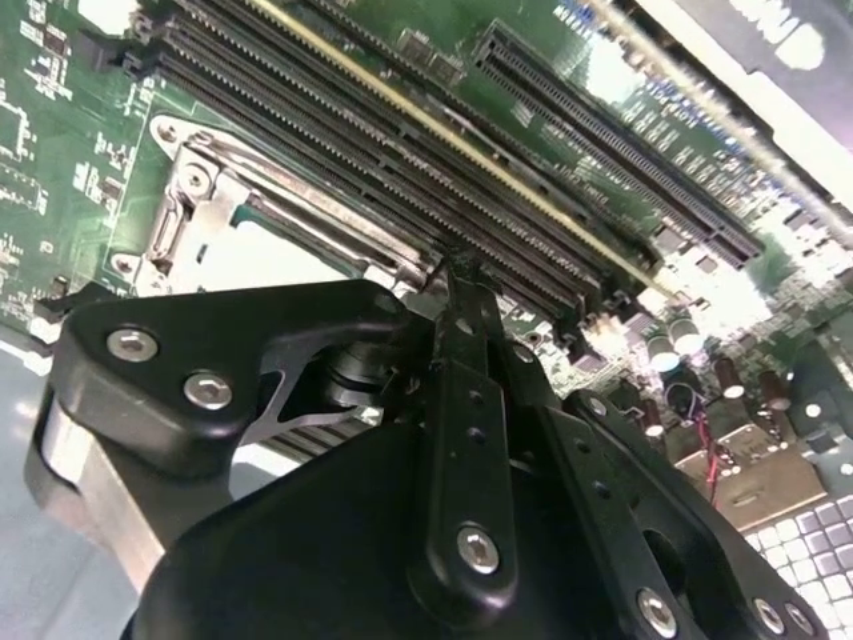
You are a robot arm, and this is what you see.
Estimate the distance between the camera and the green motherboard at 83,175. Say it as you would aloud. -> Sixteen centimetres
